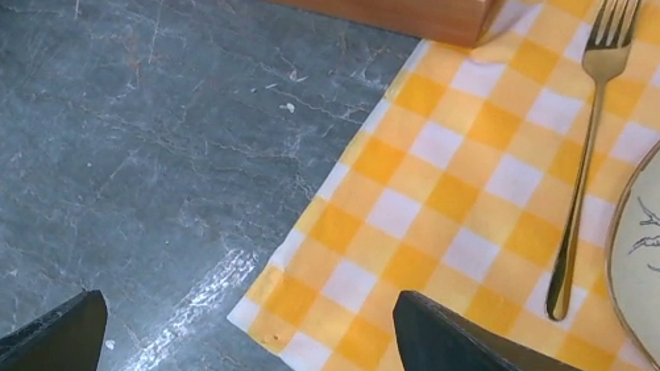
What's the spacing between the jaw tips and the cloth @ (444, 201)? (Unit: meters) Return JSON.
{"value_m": 0.205}
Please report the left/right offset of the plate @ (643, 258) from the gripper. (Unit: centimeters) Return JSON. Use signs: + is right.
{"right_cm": 20.7}
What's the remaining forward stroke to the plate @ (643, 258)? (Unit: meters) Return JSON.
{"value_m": 0.084}
